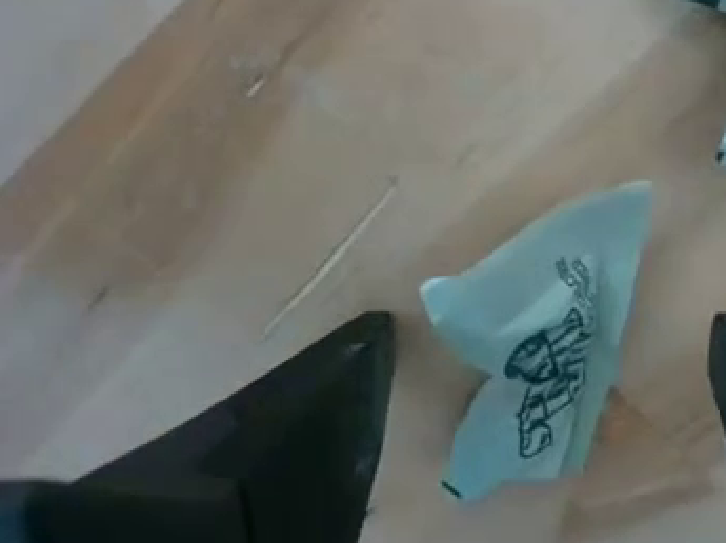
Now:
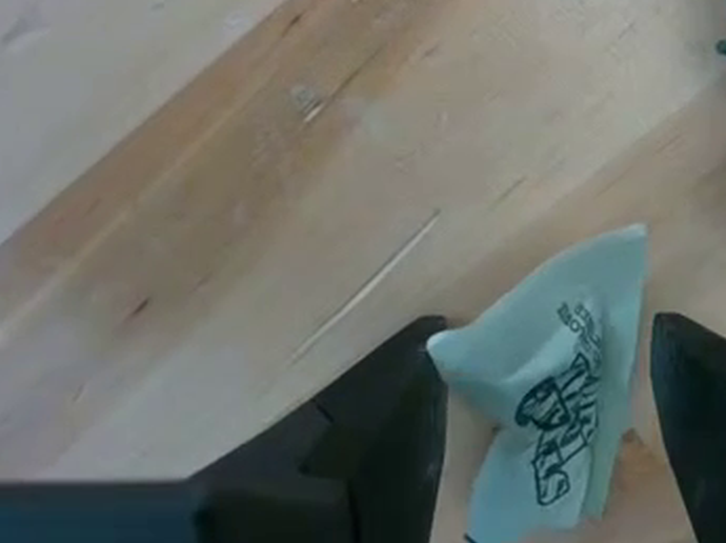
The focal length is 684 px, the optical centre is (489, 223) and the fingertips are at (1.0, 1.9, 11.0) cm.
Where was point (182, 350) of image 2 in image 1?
[148, 337]
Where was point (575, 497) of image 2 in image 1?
[557, 450]
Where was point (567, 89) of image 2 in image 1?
[519, 44]
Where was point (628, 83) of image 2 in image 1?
[582, 34]
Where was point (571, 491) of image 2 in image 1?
[554, 444]
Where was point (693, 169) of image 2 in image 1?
[654, 121]
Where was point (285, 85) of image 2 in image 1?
[224, 57]
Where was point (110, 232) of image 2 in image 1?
[58, 224]
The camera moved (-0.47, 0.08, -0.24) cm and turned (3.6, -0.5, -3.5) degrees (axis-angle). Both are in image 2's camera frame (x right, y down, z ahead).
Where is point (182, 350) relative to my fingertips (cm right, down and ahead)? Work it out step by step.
In image 1: (148, 337)
Lens distortion: small
Corrected for the turn = (148, 337) rotated by (-3.6, 0.5, 3.5) degrees = (144, 360)
Shift in x = 144 - 182 = -38 px
Pixels from centre = 144 - 489 = -345 px
Depth = (focal length * move right - pixels from centre * move ahead) / shift = (684 * (-0.47) - (-345) * (-0.24)) / (-38) = (-321.48 - 82.8) / (-38) = -404.28 / (-38) = 10.6 cm
Right of the camera = (x - centre x) * depth / focal length = (182 - 489) * 10.6 / 684 = -4.8 cm
Down from the camera = (y - centre y) * depth / focal length = (350 - 223) * 10.6 / 684 = 2.0 cm
From the fingertips = (right, down, depth) - fingertips = (-4.8, 2.0, 10.6) - (1.0, 1.9, 11.0) = (-5.8, 0.1, -0.4) cm
Between the fingers? no
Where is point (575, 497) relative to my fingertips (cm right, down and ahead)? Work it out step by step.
In image 1: (557, 450)
Lens distortion: small
Corrected for the turn = (557, 450) rotated by (-3.6, 0.5, 3.5) degrees = (549, 503)
Shift in x = 549 - 575 = -26 px
Pixels from centre = 549 - 489 = 60 px
Depth = (focal length * move right - pixels from centre * move ahead) / shift = (684 * (-0.47) - 60 * (-0.24)) / (-26) = (-321.48 - (-14.4)) / (-26) = -307.08 / (-26) = 11.8 cm
Right of the camera = (x - centre x) * depth / focal length = (575 - 489) * 11.8 / 684 = 1.5 cm
Down from the camera = (y - centre y) * depth / focal length = (497 - 223) * 11.8 / 684 = 4.7 cm
From the fingertips = (right, down, depth) - fingertips = (1.5, 4.7, 11.8) - (1.0, 1.9, 11.0) = (0.5, 2.8, 0.8) cm
Between the fingers? no
